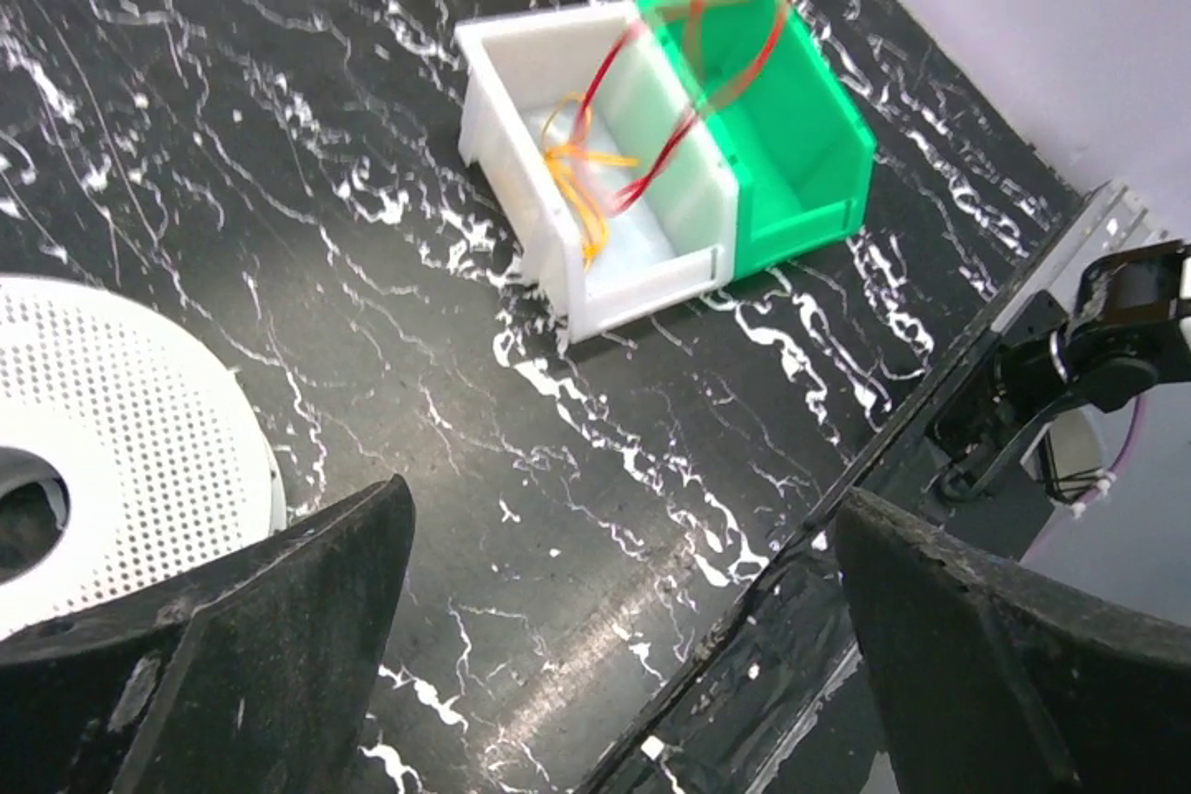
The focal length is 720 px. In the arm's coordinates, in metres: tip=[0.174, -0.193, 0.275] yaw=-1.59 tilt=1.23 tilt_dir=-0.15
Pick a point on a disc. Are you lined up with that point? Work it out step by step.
Disc: at (123, 389)
Spot straight below the gripper: (451, 587)
Offset right in the image ≈ -0.149 m
Offset up in the image ≈ 0.070 m
Image right, in the arm's axes = (cos(yaw), sin(yaw)) = (cos(-1.59), sin(-1.59)) = (-0.019, -1.000)
Image up, in the arm's axes = (-sin(yaw), cos(yaw)) = (1.000, -0.019)
Move = offset right × image right + offset up × image up = -0.149 × (-0.019, -1.000) + 0.070 × (1.000, -0.019) = (0.073, 0.148) m
New position = tip + move = (0.174, -0.193) + (0.073, 0.148) = (0.247, -0.045) m
Length of the move = √(0.073² + 0.148²) = 0.165 m
Lined up (within 0.02 m)? 0.165 ≥ 0.02, so no
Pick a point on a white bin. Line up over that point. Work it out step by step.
White bin: at (578, 157)
Spot straight below the gripper: (451, 587)
Offset right in the image ≈ 0.062 m
Offset up in the image ≈ 0.285 m
Image right, in the arm's axes = (cos(yaw), sin(yaw)) = (cos(-1.59), sin(-1.59)) = (-0.019, -1.000)
Image up, in the arm's axes = (-sin(yaw), cos(yaw)) = (1.000, -0.019)
Move = offset right × image right + offset up × image up = 0.062 × (-0.019, -1.000) + 0.285 × (1.000, -0.019) = (0.284, -0.067) m
New position = tip + move = (0.174, -0.193) + (0.284, -0.067) = (0.458, -0.260) m
Length of the move = √(0.284² + (-0.067)²) = 0.292 m
Already lined up (within 0.02 m)? 0.292 ≥ 0.02, so no
